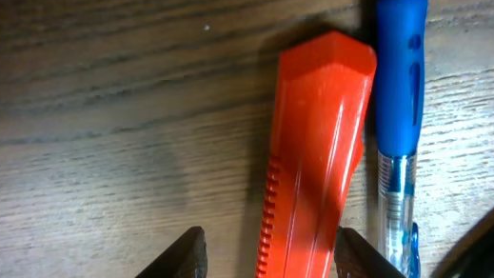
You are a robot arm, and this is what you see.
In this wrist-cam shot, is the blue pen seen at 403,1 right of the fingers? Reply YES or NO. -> YES.
